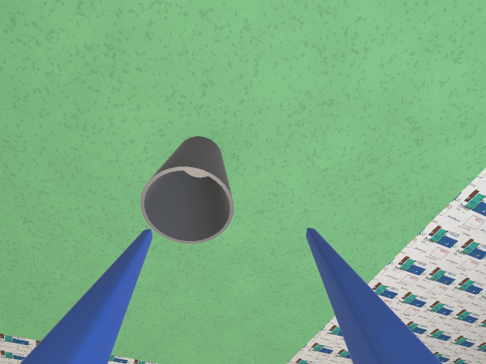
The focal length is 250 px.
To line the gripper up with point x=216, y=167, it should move 0.010 metres left and 0.008 metres up.
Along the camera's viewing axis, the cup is 0.269 metres out.
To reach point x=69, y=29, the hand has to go left.
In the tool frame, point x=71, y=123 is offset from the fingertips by 0.166 metres left, 0.025 metres up and 0.155 metres forward.
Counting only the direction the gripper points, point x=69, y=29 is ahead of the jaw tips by 0.153 metres.
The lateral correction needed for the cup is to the left.
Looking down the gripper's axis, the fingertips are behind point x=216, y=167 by 0.076 metres.
